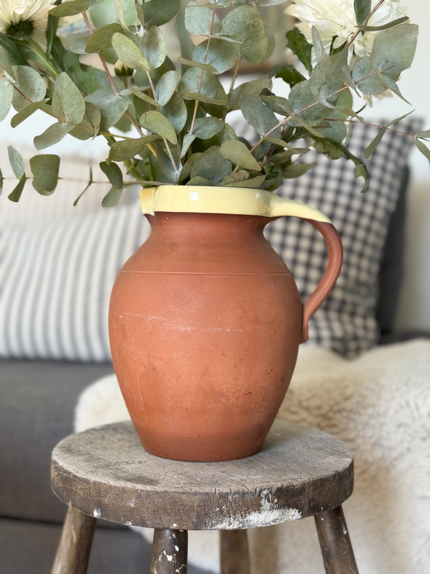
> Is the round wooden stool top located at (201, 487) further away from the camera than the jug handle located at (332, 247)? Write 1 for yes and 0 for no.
0
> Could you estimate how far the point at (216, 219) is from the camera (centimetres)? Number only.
78.9
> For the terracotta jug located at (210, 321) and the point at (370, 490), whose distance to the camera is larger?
point at (370, 490)
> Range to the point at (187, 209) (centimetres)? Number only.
78.1
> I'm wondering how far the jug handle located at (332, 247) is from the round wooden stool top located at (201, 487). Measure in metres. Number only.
0.262
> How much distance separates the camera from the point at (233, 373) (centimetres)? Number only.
75.8
